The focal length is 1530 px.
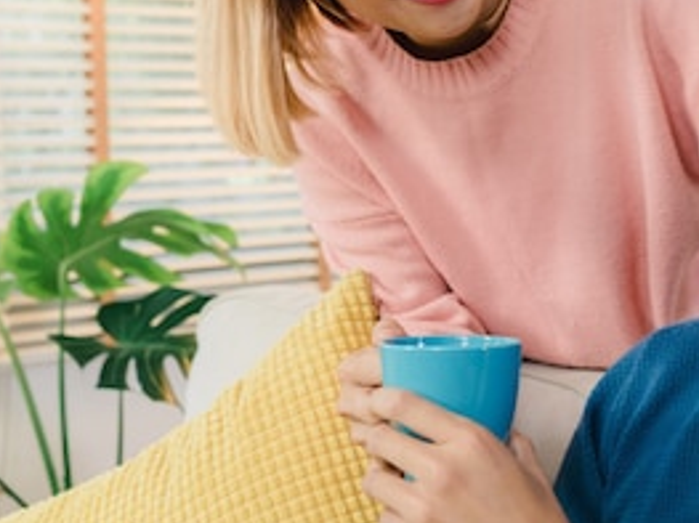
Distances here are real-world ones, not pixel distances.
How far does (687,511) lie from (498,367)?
23 cm

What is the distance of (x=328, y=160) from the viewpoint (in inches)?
66.4

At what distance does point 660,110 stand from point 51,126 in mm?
2266

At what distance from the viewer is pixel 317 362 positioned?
4.57 feet

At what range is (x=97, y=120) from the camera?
144 inches

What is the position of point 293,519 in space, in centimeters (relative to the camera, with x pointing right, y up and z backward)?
(-5, -22, -132)

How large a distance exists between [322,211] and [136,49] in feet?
6.86

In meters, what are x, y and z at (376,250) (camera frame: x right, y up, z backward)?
(0.03, 0.01, -1.65)

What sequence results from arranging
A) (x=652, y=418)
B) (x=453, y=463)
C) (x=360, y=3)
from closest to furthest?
1. (x=453, y=463)
2. (x=652, y=418)
3. (x=360, y=3)

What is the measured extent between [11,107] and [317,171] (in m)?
1.94

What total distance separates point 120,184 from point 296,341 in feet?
5.10

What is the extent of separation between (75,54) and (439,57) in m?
2.15

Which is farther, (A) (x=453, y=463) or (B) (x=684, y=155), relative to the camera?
(B) (x=684, y=155)

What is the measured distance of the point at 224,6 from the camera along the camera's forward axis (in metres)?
1.60

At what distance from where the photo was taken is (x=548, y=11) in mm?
1582

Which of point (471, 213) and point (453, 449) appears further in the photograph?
point (471, 213)

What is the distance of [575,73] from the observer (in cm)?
158

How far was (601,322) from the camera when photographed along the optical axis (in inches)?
61.5

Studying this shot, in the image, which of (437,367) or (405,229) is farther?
(405,229)

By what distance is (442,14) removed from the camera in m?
1.49

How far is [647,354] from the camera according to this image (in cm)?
130

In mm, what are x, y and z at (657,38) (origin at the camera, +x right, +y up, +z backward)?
(319, 231, -1559)

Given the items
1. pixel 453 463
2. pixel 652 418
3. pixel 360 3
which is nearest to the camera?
pixel 453 463
